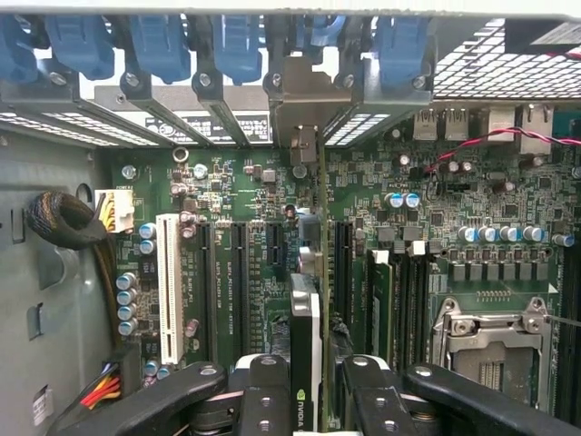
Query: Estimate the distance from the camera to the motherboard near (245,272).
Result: It's 21.4 cm away.
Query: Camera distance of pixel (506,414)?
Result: It's about 7.8 cm away.
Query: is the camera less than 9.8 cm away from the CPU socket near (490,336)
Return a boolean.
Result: false
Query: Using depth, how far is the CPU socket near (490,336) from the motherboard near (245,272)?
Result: Straight line: 15.6 cm.
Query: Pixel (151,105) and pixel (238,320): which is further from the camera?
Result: Pixel (238,320), by depth.
